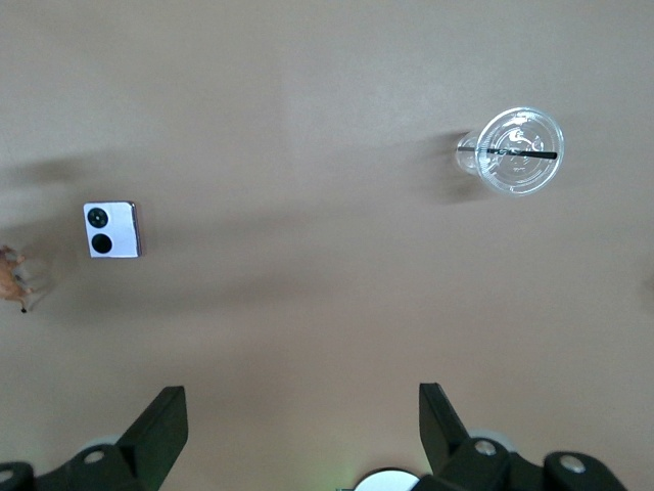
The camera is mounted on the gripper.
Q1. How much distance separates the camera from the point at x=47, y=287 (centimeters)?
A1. Close to 63.8 centimeters.

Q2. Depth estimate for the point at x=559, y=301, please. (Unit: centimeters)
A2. Roughly 61.7 centimeters.

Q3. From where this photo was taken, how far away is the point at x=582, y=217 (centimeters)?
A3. Maybe 58.6 centimeters.

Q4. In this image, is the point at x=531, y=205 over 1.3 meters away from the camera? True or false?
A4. false

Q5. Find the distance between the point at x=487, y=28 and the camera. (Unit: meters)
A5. About 0.532 meters from the camera.

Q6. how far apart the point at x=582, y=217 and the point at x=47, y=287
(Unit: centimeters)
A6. Best guess: 84.7 centimeters.

